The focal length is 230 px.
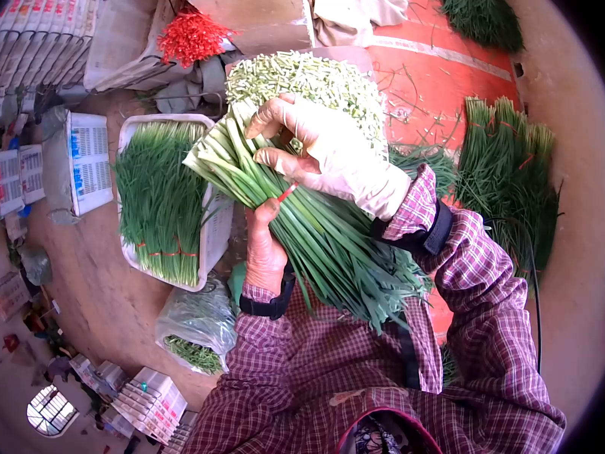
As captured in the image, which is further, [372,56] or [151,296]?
[151,296]

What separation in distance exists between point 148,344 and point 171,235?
5.379ft

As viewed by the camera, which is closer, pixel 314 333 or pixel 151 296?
pixel 314 333

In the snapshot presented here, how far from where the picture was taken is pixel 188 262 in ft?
2.704

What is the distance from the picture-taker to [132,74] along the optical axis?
0.595 metres

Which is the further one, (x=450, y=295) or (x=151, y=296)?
(x=151, y=296)

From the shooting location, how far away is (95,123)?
3.066ft

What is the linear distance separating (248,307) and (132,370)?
3.018m

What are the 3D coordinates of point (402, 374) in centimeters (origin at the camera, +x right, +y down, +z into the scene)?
(20.0, 28.0, 35.3)

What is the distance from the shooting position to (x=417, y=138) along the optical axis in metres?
0.917

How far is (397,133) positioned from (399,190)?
885mm

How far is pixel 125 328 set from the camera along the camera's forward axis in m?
1.649

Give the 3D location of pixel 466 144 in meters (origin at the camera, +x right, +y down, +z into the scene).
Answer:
(0.822, -0.400, 0.878)

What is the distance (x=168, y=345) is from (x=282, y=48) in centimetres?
167.8

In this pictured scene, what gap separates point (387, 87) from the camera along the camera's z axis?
2.799 ft

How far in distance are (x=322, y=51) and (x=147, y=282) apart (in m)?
1.732

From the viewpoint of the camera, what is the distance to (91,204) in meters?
0.966

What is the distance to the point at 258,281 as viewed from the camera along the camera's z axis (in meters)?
0.308

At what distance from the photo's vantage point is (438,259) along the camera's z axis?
8.10 inches

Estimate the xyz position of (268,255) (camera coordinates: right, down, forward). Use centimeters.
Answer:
(-4.5, 3.8, 30.3)

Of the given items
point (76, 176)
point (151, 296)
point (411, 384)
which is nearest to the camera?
point (411, 384)

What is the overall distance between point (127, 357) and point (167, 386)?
0.734m

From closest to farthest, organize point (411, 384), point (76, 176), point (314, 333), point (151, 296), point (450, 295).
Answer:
point (450, 295) → point (411, 384) → point (314, 333) → point (76, 176) → point (151, 296)
